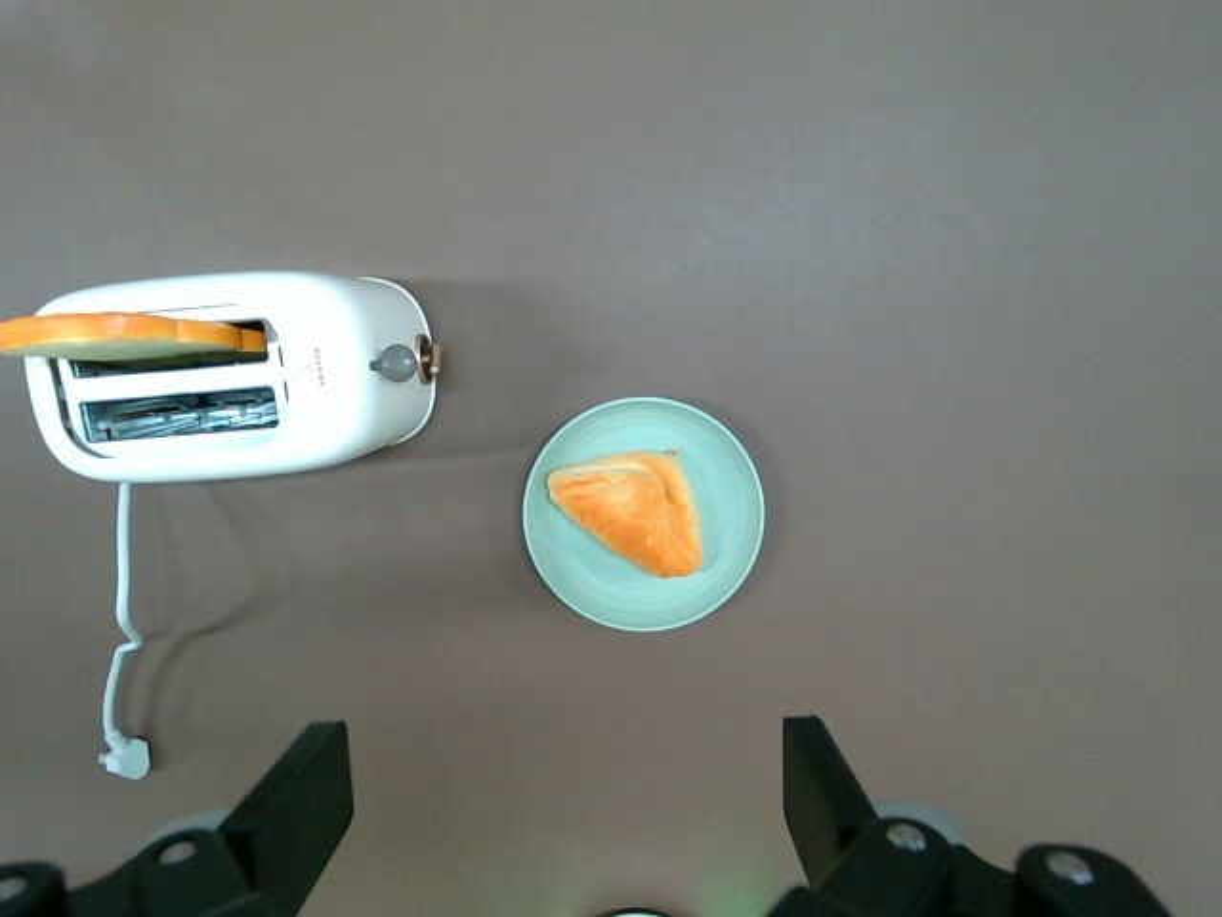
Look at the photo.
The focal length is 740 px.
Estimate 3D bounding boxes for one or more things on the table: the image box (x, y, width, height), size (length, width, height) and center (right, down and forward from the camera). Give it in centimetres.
1. light green plate: [523, 397, 243, 235]; [19.6, 19.5, 1.6]; [2.8, 4.7, 62.2] cm

